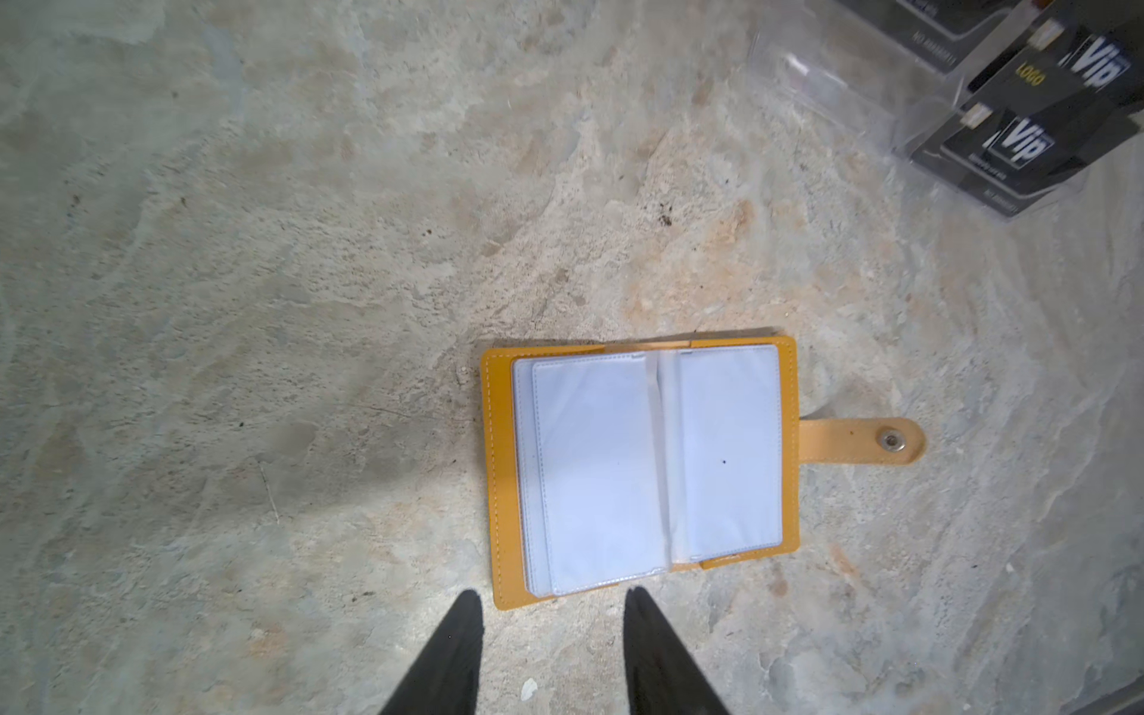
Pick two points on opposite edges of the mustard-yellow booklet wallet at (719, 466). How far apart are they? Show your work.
Physical span ≈ 19.5 cm
Endpoints: (489, 479), (918, 456)
Span in the image = √((918 − 489)² + (479 − 456)²) = 430 px
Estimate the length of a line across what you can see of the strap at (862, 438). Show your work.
Physical span ≈ 2.0 cm
Endpoints: (862, 419), (862, 463)
Span in the image = 463 − 419 = 44 px
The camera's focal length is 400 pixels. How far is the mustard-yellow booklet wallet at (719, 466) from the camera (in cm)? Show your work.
Distance = focal length × physical span ÷ span in the image = 400 × 19.5 ÷ 430 = 18.1 cm
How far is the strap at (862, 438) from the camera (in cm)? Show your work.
Distance = focal length × physical span ÷ span in the image = 400 × 2.0 ÷ 44 = 18.2 cm
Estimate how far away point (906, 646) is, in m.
0.225
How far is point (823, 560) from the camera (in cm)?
21.2
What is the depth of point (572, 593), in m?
0.178
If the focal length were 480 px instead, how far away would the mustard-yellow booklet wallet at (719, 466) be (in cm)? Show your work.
Distance = focal length × physical span ÷ span in the image = 480 × 19.5 ÷ 430 = 21.8 cm
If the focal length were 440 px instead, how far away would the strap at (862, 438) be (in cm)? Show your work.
Distance = focal length × physical span ÷ span in the image = 440 × 2.0 ÷ 44 = 20.0 cm
